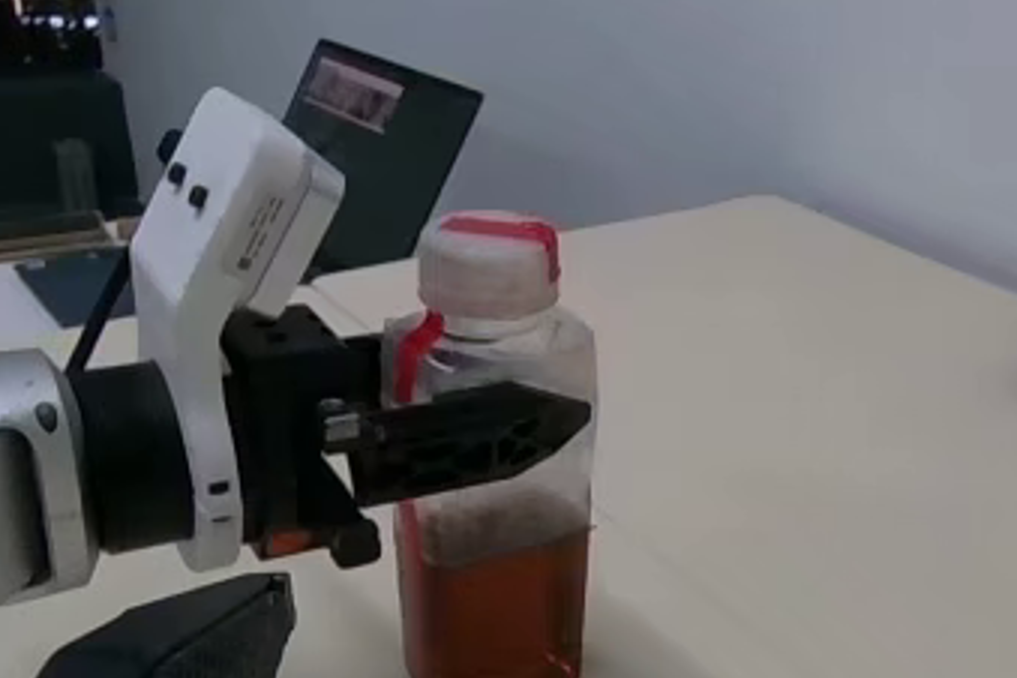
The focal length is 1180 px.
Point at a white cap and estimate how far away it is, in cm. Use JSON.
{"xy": [487, 265], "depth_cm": 29.5}
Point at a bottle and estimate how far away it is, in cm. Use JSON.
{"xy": [496, 556], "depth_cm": 34.6}
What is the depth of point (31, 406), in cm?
25.6
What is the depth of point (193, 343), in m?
0.266
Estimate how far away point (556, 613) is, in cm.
37.2
